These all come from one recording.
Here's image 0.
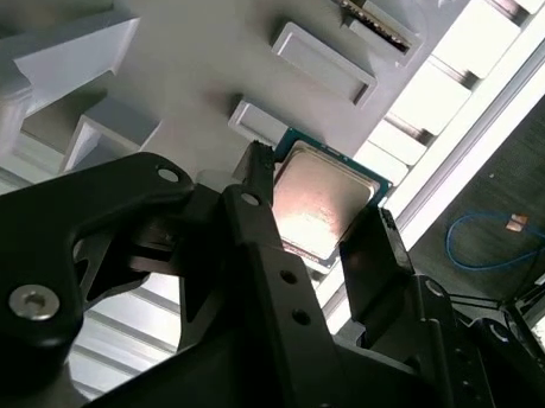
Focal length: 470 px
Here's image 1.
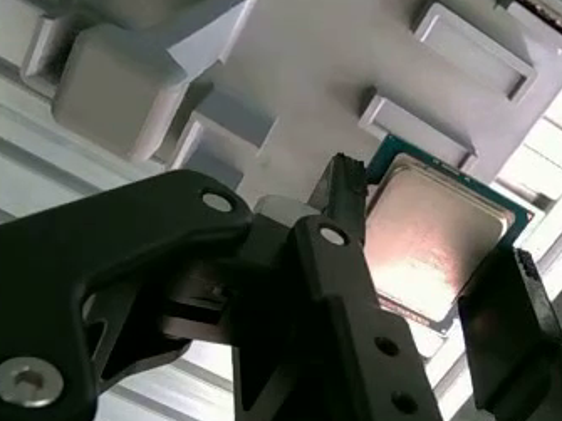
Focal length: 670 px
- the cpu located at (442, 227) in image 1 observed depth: 144 mm
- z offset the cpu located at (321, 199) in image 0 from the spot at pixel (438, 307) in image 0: 42 mm
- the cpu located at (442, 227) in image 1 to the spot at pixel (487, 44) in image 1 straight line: 176 mm
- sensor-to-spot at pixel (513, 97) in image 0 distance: 273 mm
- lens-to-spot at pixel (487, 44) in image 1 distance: 292 mm
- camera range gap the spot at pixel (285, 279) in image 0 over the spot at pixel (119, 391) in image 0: 27 mm
